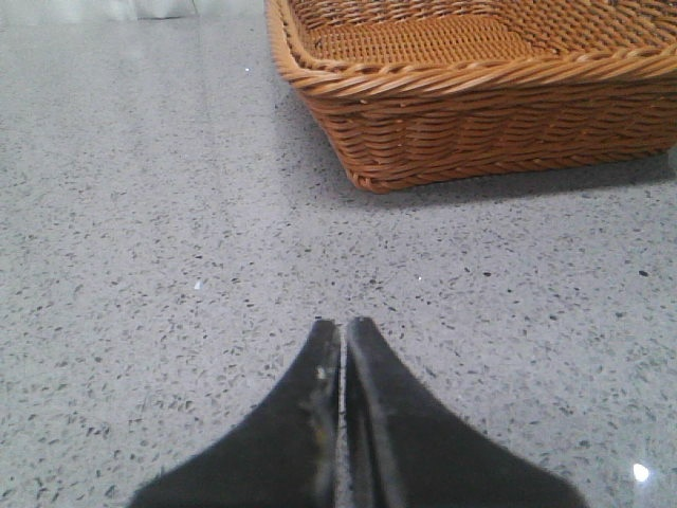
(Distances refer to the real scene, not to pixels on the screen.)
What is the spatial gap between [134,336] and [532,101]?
0.178m

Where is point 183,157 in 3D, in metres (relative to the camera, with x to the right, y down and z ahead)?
(-0.089, -0.043, 0.300)

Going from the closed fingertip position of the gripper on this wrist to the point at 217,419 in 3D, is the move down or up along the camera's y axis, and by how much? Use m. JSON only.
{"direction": "down", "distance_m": 0.023}

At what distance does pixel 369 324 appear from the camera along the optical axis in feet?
0.363

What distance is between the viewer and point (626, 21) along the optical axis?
333 mm

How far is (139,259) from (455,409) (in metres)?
0.142

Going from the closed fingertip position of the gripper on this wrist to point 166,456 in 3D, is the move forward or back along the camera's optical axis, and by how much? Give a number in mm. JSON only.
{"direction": "forward", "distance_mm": 31}

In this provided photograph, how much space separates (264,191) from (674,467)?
0.647 ft

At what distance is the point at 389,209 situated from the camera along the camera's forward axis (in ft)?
0.810

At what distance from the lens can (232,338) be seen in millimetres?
183

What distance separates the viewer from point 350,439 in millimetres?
102

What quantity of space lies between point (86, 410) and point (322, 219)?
122mm

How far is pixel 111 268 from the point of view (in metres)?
0.218

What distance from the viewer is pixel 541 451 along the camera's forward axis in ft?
0.475

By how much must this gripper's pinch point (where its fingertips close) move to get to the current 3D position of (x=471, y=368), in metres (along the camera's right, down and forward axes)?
(0.043, 0.011, 0.052)

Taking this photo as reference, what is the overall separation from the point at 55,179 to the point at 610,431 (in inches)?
11.01

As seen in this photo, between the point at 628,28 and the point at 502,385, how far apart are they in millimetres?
277

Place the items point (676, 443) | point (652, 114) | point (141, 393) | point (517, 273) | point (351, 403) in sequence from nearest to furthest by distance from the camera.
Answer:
point (351, 403) < point (676, 443) < point (141, 393) < point (517, 273) < point (652, 114)

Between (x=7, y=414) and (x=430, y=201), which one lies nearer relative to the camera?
(x=7, y=414)

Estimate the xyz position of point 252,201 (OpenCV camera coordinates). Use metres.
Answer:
(-0.043, -0.015, 0.257)

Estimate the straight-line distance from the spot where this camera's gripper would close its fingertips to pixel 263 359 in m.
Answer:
0.064

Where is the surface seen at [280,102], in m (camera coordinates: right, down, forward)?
(-0.040, -0.090, 0.361)

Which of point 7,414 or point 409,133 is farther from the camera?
point 409,133

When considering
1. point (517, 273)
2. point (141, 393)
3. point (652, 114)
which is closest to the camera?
point (141, 393)

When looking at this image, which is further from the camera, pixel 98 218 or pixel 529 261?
pixel 98 218

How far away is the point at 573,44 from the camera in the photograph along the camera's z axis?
1.207ft

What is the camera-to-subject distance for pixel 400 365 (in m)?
0.090
